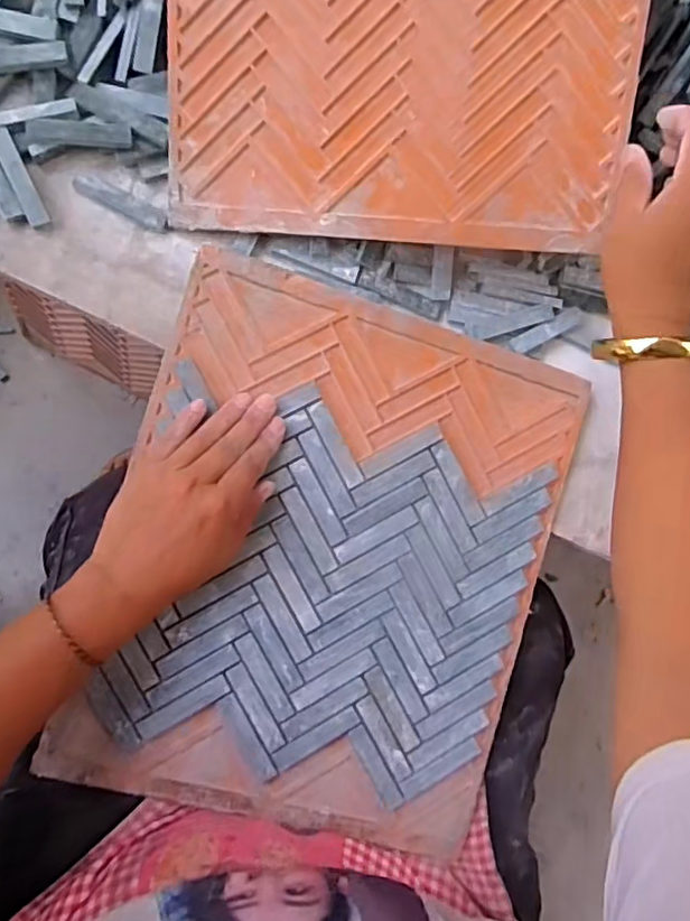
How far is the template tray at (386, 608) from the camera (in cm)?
43.2
